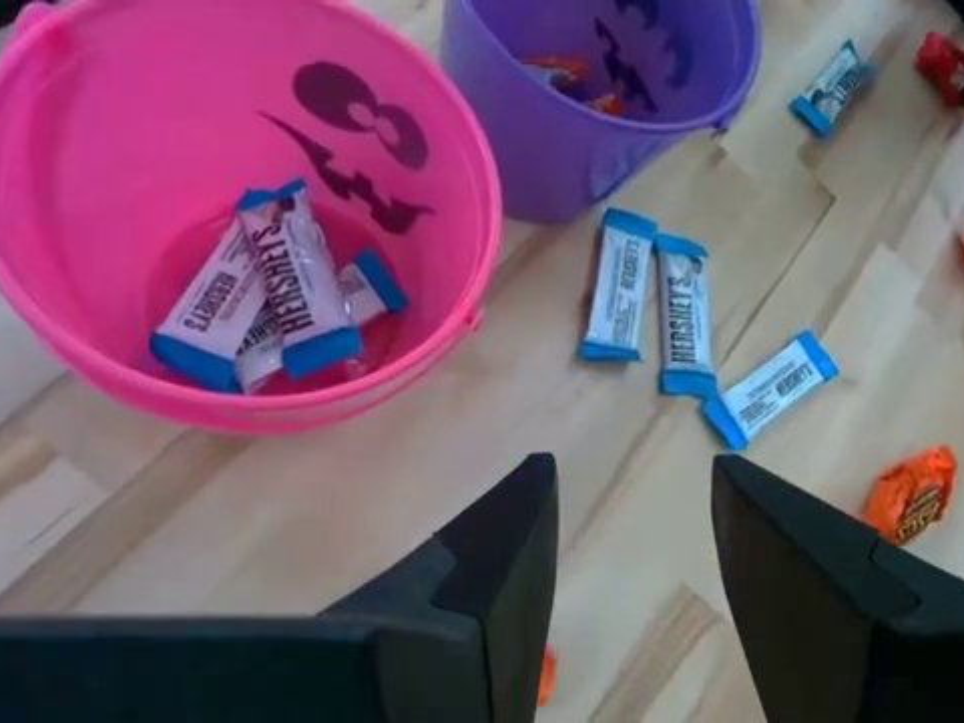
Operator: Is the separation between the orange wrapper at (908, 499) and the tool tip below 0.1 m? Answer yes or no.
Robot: no
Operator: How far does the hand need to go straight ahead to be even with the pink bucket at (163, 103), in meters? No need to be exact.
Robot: Counting only the direction the gripper points, the pink bucket at (163, 103) is ahead of the jaw tips by 0.15 m.
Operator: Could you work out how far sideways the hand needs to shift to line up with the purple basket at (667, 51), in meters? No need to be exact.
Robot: The off-center distance of the purple basket at (667, 51) from the gripper centerline is 0.04 m to the right.
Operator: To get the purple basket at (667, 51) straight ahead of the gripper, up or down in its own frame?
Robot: In the tool frame, pointing straight at the purple basket at (667, 51) requires the gripper to move up.
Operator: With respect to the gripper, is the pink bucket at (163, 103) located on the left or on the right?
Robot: In the photo, the pink bucket at (163, 103) is found to the left of the gripper.
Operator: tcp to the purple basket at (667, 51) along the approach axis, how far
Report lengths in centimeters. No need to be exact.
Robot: The forward distance from the fingertips along the gripper's axis to the purple basket at (667, 51) is 28 cm.
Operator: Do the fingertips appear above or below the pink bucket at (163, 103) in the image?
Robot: In the image, the fingertips are below the pink bucket at (163, 103).
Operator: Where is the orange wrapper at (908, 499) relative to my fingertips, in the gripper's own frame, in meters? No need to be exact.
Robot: The fingertips will meet the orange wrapper at (908, 499) after a gripper-frame move of 0.18 m to the right, 0.14 m down and 0.23 m forward.
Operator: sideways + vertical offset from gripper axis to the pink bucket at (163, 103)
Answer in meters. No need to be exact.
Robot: Aligning the claw with the pink bucket at (163, 103) in the tool frame takes 0.16 m to the left and 0.07 m up.
